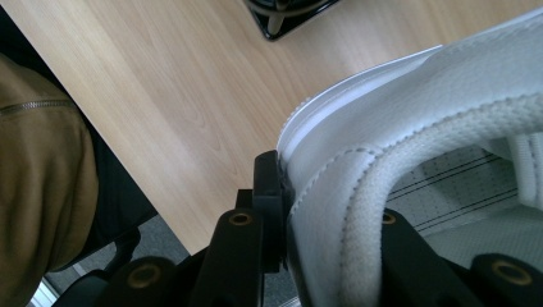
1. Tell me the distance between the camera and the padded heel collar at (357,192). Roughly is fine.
~61 mm
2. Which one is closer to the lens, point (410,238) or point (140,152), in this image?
Point (410,238)
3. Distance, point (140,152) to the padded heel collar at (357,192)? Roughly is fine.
~364 mm
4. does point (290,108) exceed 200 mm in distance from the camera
Yes
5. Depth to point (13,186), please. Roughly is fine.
~343 mm
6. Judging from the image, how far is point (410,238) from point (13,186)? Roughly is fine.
~449 mm
